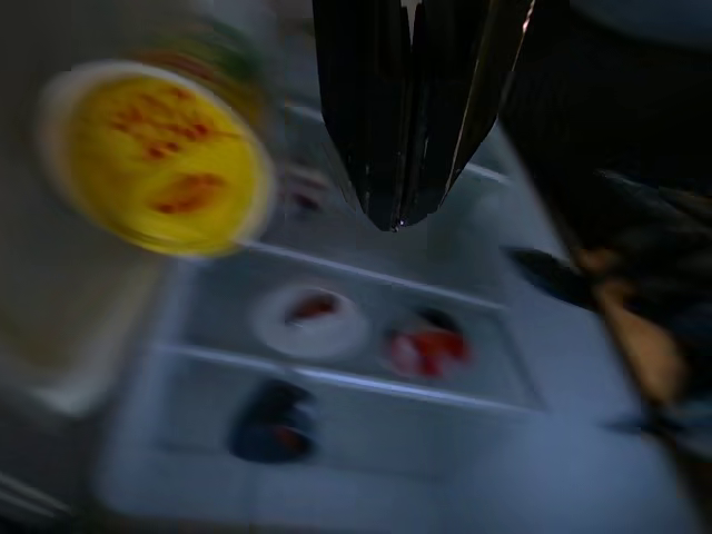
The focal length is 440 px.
- Range to the surface at (358, 139)? Use a full sentence.
- The range from the camera to the surface at (358, 139) is 7.9 centimetres.
- How far back from the lens is the surface at (451, 155)? Use a full sentence.
- Relative to the camera, the surface at (451, 155) sits at a depth of 8.0 centimetres.
- How far from the camera would you say the surface at (475, 61) is? Use a full sentence.
- The range from the camera to the surface at (475, 61) is 6.7 centimetres.
- Estimate the camera's range to the surface at (377, 65). Use a full sentence.
- The surface at (377, 65) lies at roughly 6.7 centimetres from the camera.
- please estimate depth for the surface at (368, 134)
Use a full sentence.
- The range from the camera to the surface at (368, 134) is 7.7 centimetres.
- how about the surface at (501, 55), is it farther than 3 centimetres from the camera
Write 1 for yes and 0 for no.
- 1
- how far is the surface at (444, 150) from the surface at (501, 55) in real life
Use a full sentence.
- The direct distance between the surface at (501, 55) and the surface at (444, 150) works out to 1.8 centimetres.
- In this picture, how far from the camera is the surface at (444, 150)? Use a full sentence.
- The surface at (444, 150) has a depth from the camera of 7.9 centimetres.
